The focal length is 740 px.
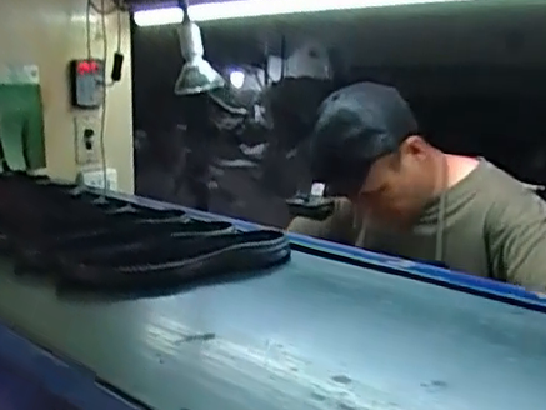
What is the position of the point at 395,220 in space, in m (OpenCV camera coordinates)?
(0.214, 0.027, 1.312)

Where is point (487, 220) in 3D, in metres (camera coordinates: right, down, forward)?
(0.365, 0.027, 1.276)

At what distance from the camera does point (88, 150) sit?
1614mm

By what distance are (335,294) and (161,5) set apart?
0.85 meters

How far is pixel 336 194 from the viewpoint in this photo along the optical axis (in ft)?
4.27

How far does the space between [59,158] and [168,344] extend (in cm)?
103.8

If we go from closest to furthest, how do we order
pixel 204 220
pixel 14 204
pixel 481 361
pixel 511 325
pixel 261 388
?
pixel 261 388 < pixel 481 361 < pixel 511 325 < pixel 204 220 < pixel 14 204

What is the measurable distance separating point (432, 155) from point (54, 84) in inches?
31.93

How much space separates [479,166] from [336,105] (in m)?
0.27

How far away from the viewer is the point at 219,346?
2.090 feet

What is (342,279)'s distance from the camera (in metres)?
0.85

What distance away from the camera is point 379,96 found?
1.26m

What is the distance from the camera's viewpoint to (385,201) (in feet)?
4.19

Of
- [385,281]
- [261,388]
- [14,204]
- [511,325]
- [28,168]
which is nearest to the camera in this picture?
[261,388]

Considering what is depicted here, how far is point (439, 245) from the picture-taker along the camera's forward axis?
1331 millimetres

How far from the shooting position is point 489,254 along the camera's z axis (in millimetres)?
1295

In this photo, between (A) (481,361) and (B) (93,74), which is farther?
(B) (93,74)

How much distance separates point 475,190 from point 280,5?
0.46 metres

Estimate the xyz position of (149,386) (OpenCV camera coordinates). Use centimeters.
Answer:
(-9.4, 13.8, 56.1)

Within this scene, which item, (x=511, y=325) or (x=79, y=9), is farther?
(x=79, y=9)

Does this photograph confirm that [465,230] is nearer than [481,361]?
No

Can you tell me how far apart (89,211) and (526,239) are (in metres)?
0.72

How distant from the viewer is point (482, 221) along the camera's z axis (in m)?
1.28
